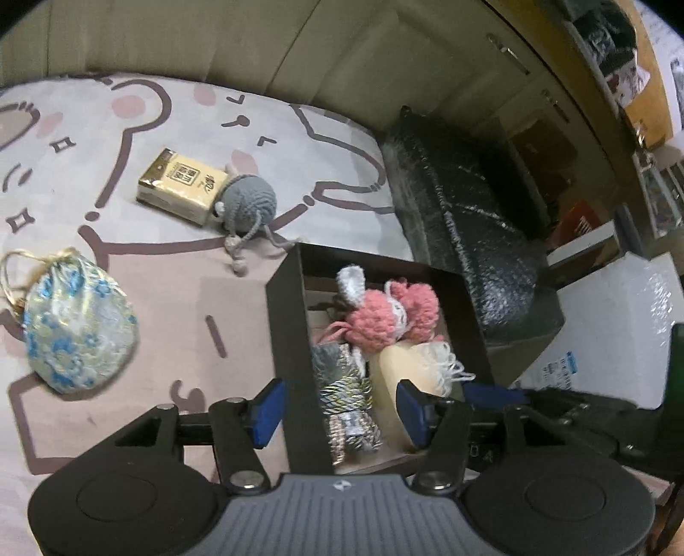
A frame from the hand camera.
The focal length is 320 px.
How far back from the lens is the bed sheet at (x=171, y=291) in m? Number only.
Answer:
0.228
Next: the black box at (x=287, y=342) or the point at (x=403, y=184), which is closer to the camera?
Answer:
black box at (x=287, y=342)
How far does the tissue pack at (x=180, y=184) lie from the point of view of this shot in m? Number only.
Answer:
0.240
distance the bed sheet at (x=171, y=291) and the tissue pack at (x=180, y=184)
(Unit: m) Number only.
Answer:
0.098
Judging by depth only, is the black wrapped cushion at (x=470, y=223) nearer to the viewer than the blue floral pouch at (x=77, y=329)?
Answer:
no
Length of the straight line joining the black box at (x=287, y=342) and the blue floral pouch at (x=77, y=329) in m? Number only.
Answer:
0.153
